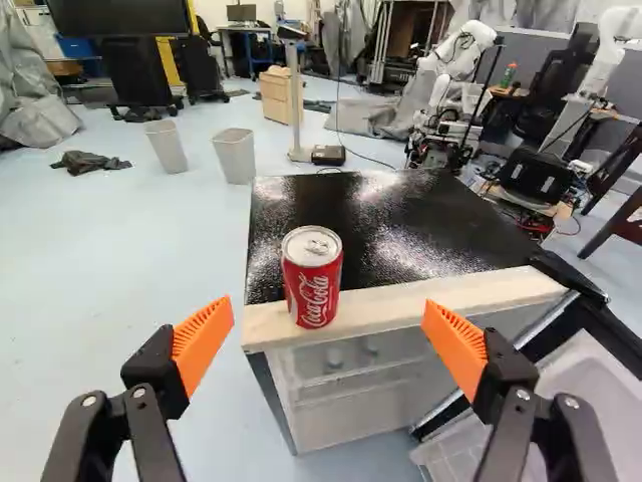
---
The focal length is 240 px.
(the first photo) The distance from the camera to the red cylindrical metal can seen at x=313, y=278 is 23.0 cm.
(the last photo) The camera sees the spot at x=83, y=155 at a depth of 217.1 cm.
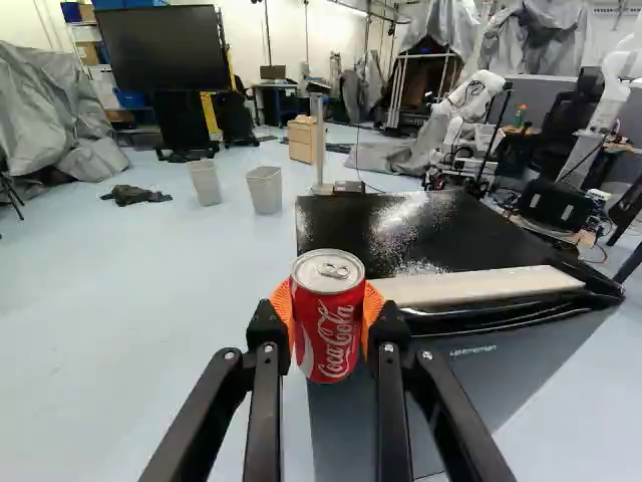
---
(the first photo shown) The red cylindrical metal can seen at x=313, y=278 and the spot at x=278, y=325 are 9.0 cm apart.
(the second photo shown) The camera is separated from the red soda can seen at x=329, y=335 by 19.0 cm.
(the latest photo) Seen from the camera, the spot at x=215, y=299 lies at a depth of 137.9 cm.
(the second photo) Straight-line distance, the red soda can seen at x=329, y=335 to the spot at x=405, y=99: 595.1 cm.
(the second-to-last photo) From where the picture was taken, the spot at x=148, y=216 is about 170.3 cm away.
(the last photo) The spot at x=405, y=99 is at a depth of 494.4 cm.
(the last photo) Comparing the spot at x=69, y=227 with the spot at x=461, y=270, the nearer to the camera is the spot at x=461, y=270.
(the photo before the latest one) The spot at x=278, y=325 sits 28.0 cm from the camera.
